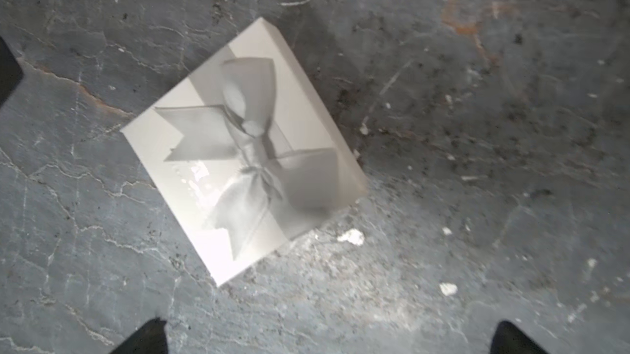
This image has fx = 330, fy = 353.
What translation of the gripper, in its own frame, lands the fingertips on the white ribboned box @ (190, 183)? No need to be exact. 6 centimetres left, 2 centimetres up, 5 centimetres forward
